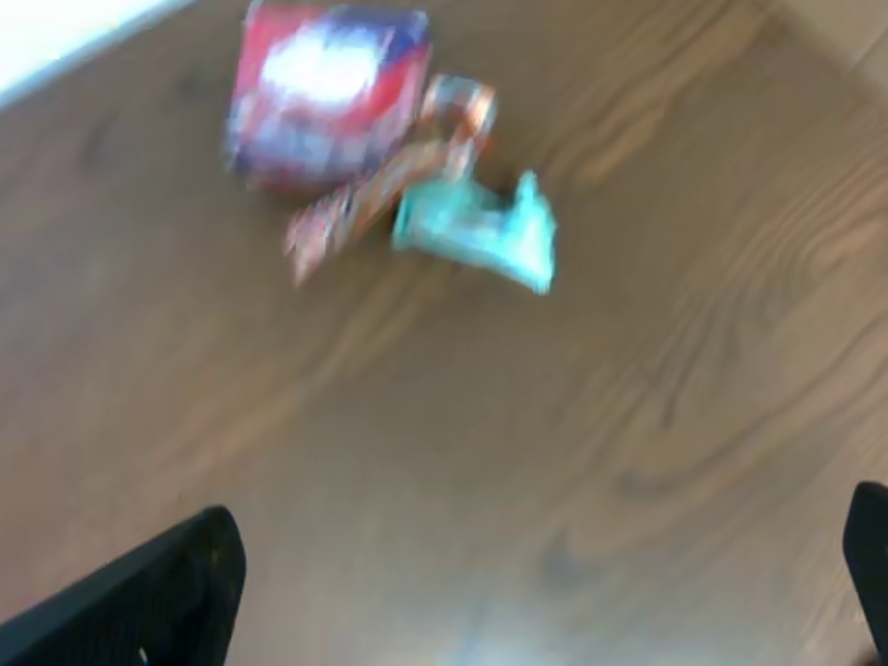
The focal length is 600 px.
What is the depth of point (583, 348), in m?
0.442
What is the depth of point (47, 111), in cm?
46.8
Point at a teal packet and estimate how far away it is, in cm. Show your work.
Location: (480, 228)
Endpoints: (407, 192), (554, 239)
Size in the image = sqrt((554 - 407)**2 + (239 - 192)**2) = 154 px
Real size ~ 10.9 cm
Distance = focal length * real size / size in the image = 600 * 10.9 / 154 = 42.5 cm
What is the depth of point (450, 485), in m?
0.412
